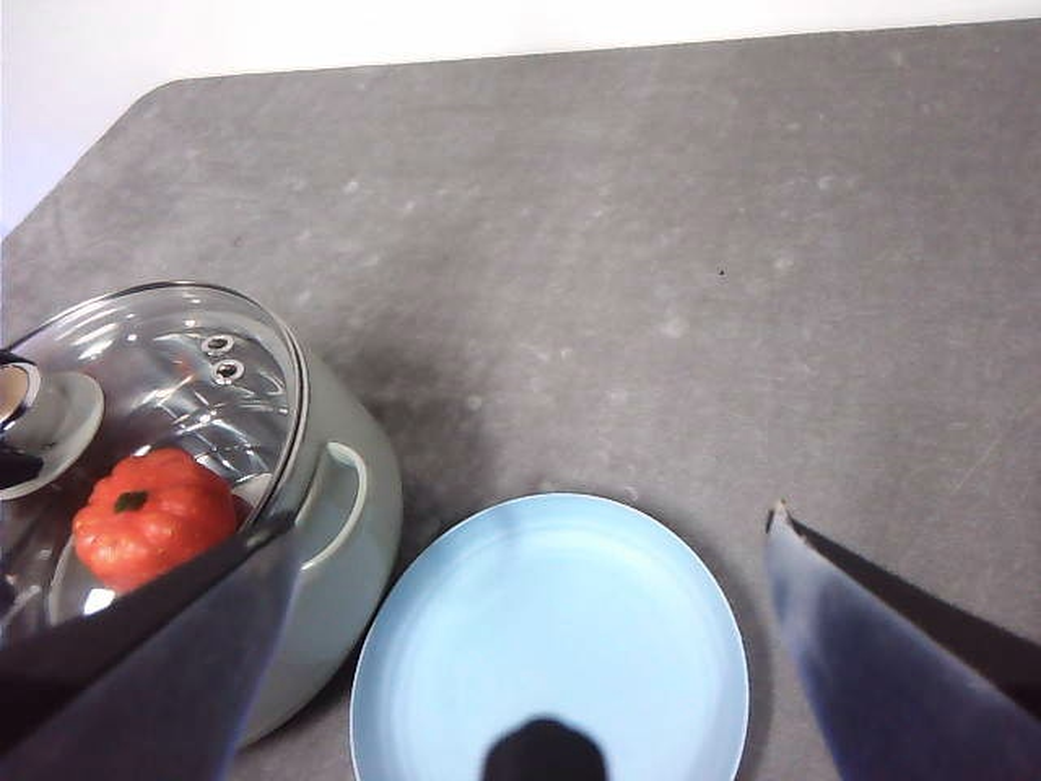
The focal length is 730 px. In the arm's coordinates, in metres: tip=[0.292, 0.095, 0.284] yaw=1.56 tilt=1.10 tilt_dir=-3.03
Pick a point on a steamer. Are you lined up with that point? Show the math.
Steamer: at (326, 570)
Where the gripper would land, going straight down: below the image
Gap right in the image: about -0.127 m
Gap up in the image: about 0.082 m
Image right, in the arm's axes = (cos(yaw), sin(yaw)) = (cos(1.56), sin(1.56)) = (0.011, 1.000)
Image up, in the arm's axes = (-sin(yaw), cos(yaw)) = (-1.000, 0.011)
Move = gap right * image right + gap up * image up = -0.127 * (0.011, 1.000) + 0.082 * (-1.000, 0.011) = (-0.083, -0.126) m
New position = tip + move = (0.292, 0.095) + (-0.083, -0.126) = (0.209, -0.031) m
Length of the move = sqrt((-0.083)^2 + (-0.126)^2) = 0.151 m
Lined up (within 0.02 m)? 0.151 >= 0.02, so no
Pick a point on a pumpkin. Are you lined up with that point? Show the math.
Pumpkin: at (153, 518)
Where the gripper would land, going straight down: below the image
Gap right in the image: about -0.234 m
Gap up in the image: about 0.126 m
Image right, in the arm's axes = (cos(yaw), sin(yaw)) = (cos(1.56), sin(1.56)) = (0.011, 1.000)
Image up, in the arm's axes = (-sin(yaw), cos(yaw)) = (-1.000, 0.011)
Move = gap right * image right + gap up * image up = -0.234 * (0.011, 1.000) + 0.126 * (-1.000, 0.011) = (-0.129, -0.233) m
New position = tip + move = (0.292, 0.095) + (-0.129, -0.233) = (0.163, -0.138) m
Length of the move = sqrt((-0.129)^2 + (-0.233)^2) = 0.266 m
Lined up (within 0.02 m)? 0.266 >= 0.02, so no
